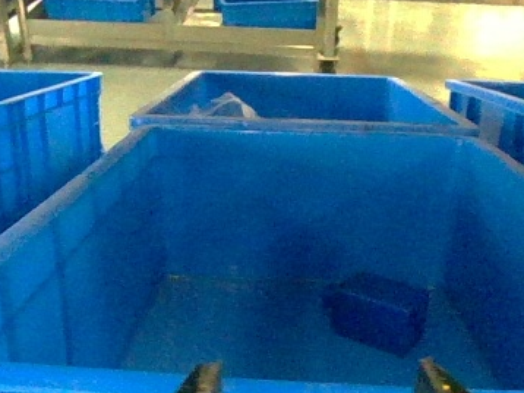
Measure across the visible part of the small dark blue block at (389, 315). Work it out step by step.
Physical span ≈ 9.0 cm
Opposite edges: (324, 295), (425, 326)
Span in pixels = sqrt((425 - 324)^2 + (326 - 295)^2) = 106 px
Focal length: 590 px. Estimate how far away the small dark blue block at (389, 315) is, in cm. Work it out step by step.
Distance from the camera = focal length * physical span / span in pixels = 590 * 9.0 / 106 = 50.1 cm
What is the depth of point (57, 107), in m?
0.827
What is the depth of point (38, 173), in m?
0.767
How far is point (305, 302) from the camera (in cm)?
56.7
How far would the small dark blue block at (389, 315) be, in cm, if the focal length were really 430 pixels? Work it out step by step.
Distance from the camera = focal length * physical span / span in pixels = 430 * 9.0 / 106 = 36.5 cm
